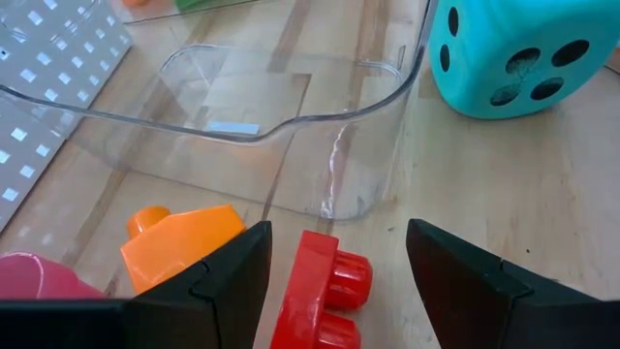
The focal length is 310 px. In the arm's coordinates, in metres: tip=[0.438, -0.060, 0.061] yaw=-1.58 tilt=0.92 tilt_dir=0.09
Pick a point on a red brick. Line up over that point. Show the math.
Red brick: pixel (325, 290)
Where the gripper would land: (347, 272)
Offset right in the picture ≈ -0.011 m
Offset up in the picture ≈ -0.009 m
Picture right, in the arm's axes = (cos(yaw), sin(yaw)) = (cos(-1.58), sin(-1.58)) = (-0.009, -1.000)
Picture up, in the arm's axes = (-sin(yaw), cos(yaw)) = (1.000, -0.009)
Move = offset right × picture right + offset up × picture up = -0.011 × (-0.009, -1.000) + (-0.009) × (1.000, -0.009) = (-0.009, 0.011) m
Target = tip + move = (0.438, -0.060) + (-0.009, 0.011) = (0.429, -0.049) m
Distance to move = √((-0.009)² + 0.011²) = 0.014 m
Already lined up (within 0.02 m)? 0.014 < 0.02, so yes
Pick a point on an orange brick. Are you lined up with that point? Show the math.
Orange brick: pixel (184, 237)
Where the gripper would land: (347, 272)
Offset right in the picture ≈ -0.087 m
Offset up in the picture ≈ 0.021 m
Picture right, in the arm's axes = (cos(yaw), sin(yaw)) = (cos(-1.58), sin(-1.58)) = (-0.009, -1.000)
Picture up, in the arm's axes = (-sin(yaw), cos(yaw)) = (1.000, -0.009)
Move = offset right × picture right + offset up × picture up = -0.087 × (-0.009, -1.000) + 0.021 × (1.000, -0.009) = (0.022, 0.087) m
Target = tip + move = (0.438, -0.060) + (0.022, 0.087) = (0.460, 0.027) m
Distance to move = √(0.022² + 0.087²) = 0.090 m
Lined up (within 0.02 m)? 0.090 ≥ 0.02, so no
